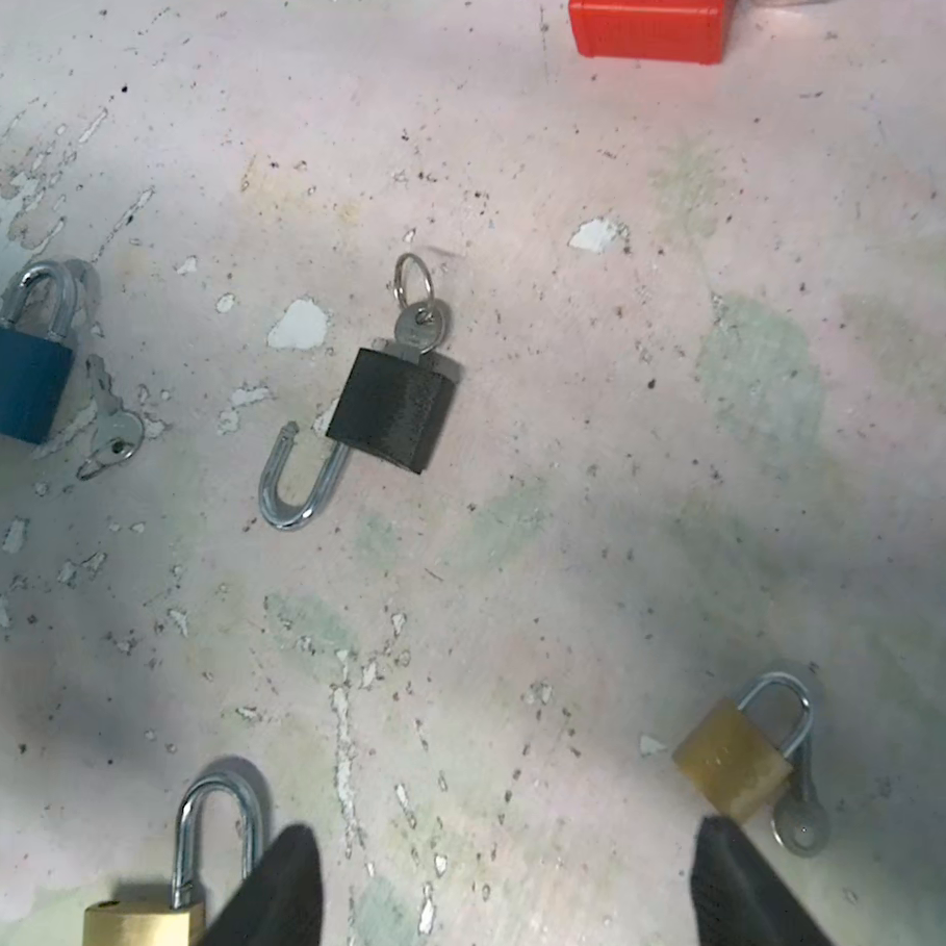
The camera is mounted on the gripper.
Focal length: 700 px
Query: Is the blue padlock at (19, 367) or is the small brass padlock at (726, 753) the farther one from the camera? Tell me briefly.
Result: The blue padlock, by depth.
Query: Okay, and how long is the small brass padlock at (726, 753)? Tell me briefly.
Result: Around 0.036 metres long.
